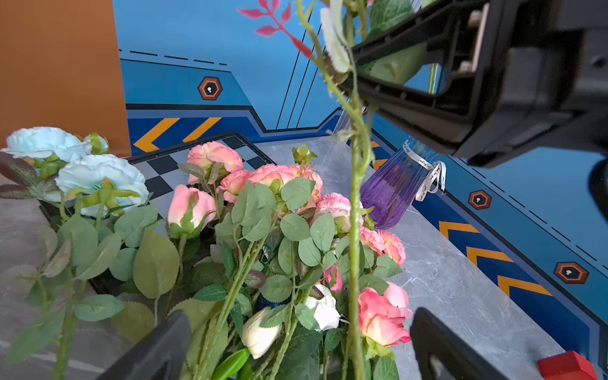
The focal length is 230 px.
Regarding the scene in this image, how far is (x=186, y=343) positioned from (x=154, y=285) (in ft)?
0.557

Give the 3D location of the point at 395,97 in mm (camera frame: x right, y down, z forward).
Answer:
(46, -44, 117)

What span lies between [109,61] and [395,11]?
1.253ft

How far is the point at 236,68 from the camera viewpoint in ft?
1.442

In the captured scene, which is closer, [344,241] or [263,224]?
[263,224]

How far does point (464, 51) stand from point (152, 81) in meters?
0.423

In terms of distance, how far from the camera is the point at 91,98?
1.094 feet

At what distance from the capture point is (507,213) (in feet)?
1.723

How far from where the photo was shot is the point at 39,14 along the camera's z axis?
25.5 cm

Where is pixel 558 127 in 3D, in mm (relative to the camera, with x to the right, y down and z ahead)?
(86, -20, 79)

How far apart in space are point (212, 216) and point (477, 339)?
1.588 ft

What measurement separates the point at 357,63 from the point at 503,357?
53.0cm

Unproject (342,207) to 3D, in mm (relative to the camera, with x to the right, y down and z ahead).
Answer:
(52, 22, 317)

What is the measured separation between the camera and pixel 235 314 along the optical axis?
0.755ft

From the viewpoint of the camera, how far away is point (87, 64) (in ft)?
1.008

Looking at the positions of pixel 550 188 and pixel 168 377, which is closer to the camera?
pixel 168 377

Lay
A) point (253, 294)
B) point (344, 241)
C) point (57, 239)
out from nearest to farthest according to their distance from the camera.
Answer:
point (57, 239) < point (253, 294) < point (344, 241)

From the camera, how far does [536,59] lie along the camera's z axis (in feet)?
0.241

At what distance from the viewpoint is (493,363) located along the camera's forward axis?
38.3cm

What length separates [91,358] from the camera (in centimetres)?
21.5

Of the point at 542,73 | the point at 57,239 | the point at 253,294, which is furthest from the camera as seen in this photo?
the point at 253,294

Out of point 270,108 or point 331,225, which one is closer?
point 331,225

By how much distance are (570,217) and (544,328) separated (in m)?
0.244
